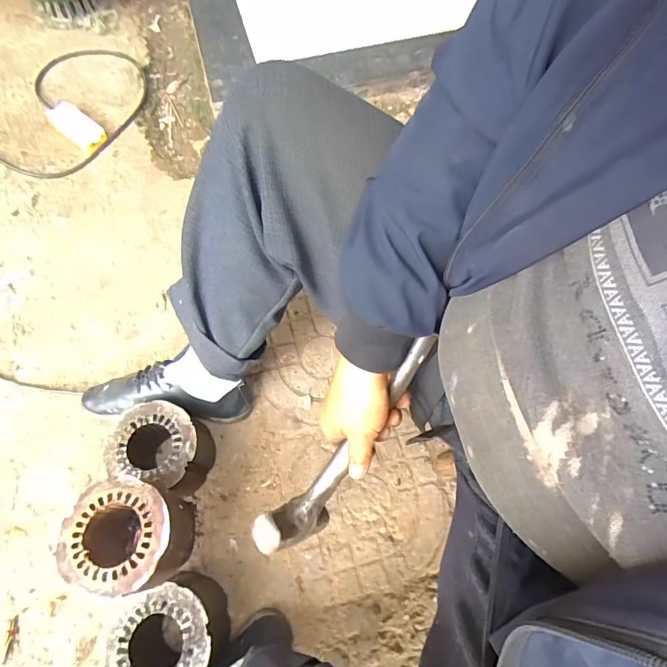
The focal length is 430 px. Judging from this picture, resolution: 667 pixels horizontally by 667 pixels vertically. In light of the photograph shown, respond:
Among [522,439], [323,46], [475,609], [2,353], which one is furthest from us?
[323,46]

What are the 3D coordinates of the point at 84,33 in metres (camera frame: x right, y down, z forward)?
(-0.667, -0.801, 1.113)

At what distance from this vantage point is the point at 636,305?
19.7cm

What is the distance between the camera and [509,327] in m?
0.258

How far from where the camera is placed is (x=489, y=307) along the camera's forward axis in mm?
294

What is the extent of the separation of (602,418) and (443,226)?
17.5 cm

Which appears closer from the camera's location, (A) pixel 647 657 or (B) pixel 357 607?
(A) pixel 647 657

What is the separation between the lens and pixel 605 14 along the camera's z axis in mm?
173

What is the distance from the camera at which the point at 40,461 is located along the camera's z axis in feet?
2.278

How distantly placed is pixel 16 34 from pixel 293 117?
124.1 centimetres

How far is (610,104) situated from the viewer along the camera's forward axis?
182 mm

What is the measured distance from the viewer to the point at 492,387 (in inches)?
11.33

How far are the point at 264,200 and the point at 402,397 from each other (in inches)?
9.32

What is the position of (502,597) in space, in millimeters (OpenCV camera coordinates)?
(115, 180, 293)

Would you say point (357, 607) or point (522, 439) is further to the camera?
point (357, 607)

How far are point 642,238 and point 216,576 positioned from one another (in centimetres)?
67.4

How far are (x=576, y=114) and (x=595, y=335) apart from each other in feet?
0.332

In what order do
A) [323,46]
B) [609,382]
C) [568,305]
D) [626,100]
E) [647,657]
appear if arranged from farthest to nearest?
[323,46] → [568,305] → [609,382] → [626,100] → [647,657]

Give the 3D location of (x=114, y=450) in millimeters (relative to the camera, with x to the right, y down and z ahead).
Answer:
(-317, 169, 595)

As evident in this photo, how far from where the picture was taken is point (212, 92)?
0.994 m

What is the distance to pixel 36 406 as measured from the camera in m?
0.729

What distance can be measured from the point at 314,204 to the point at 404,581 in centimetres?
55.1

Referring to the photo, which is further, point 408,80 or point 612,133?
point 408,80
